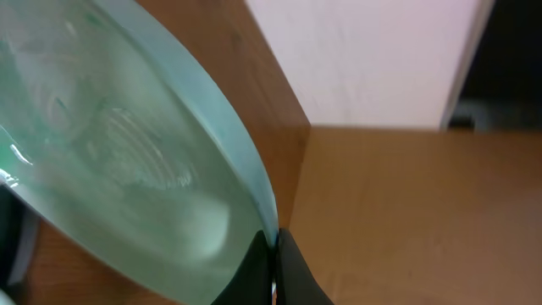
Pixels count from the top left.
How far from the camera would you say point (399, 51) is? In metres, please. Digits only.
0.514
In terms of distance from the camera, does point (497, 219) exceed point (249, 281)? Yes or no?
Yes
is point (377, 31) more distant from the lens than point (412, 275)
Yes or no?
No
Give me the range from the camera to point (405, 214). In metres, please. Digits only.
0.681
